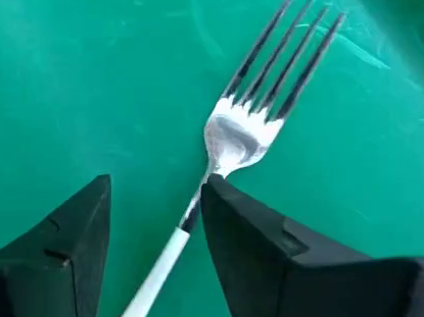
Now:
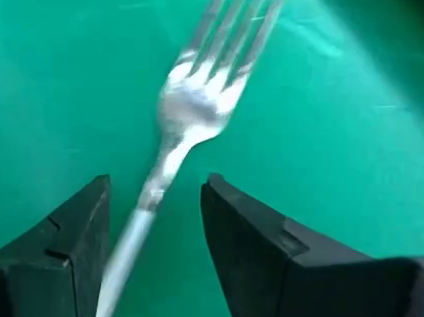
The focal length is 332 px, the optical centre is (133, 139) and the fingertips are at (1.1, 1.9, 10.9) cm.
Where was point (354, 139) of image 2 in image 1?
[398, 157]
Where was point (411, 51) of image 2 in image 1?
out of view
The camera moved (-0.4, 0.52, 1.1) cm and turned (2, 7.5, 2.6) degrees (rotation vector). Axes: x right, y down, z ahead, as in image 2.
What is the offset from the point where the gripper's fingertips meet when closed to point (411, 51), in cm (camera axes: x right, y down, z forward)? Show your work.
In image 1: out of view, so can't triangulate
Depth ~ 14.6 cm
Right of the camera ~ 12.4 cm
Down from the camera ~ -3.9 cm
From the fingertips = (right, down, depth) - fingertips = (12.4, -3.9, 14.6) - (1.1, 1.9, 10.9) = (11.3, -5.8, 3.7) cm
Is that point where the fingertips would close? no
